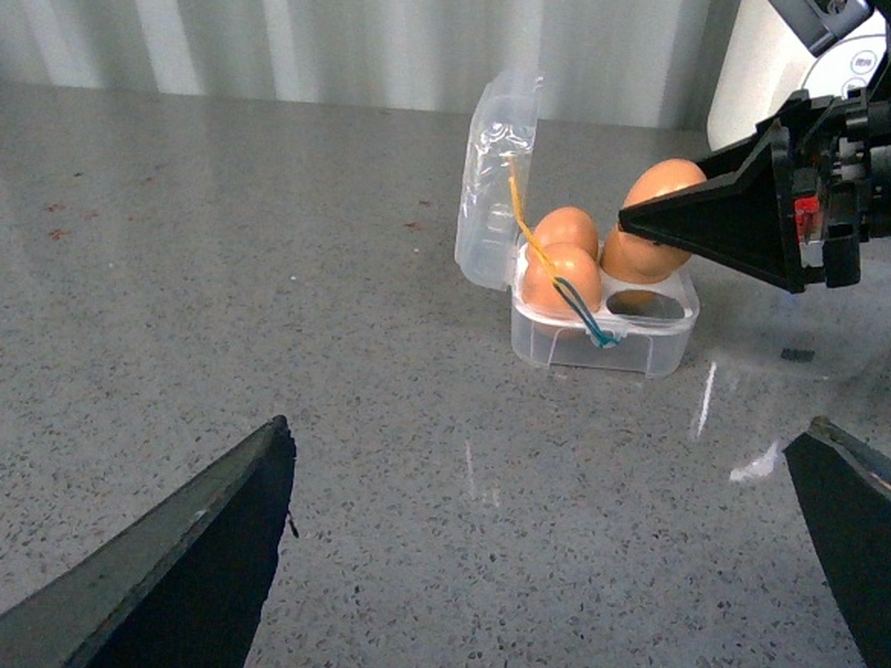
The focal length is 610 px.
- Should the TCP slide left or right to align with the box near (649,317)?
[a] left
[b] right
- [b]
- Does the TCP fall short of the box after 50 cm along its heading?
[a] No
[b] Yes
- [a]
